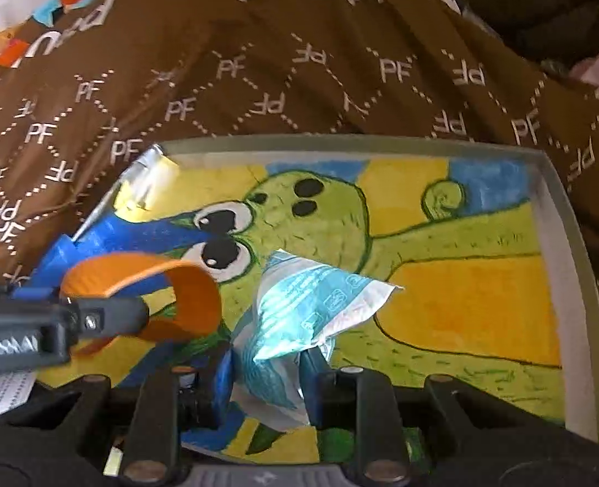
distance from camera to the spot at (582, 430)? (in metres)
about 0.14m

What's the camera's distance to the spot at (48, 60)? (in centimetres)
about 45cm

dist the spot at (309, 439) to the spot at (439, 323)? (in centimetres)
about 10cm

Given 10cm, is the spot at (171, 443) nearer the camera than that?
yes

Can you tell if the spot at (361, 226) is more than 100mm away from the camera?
yes

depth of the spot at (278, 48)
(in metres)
about 0.39m

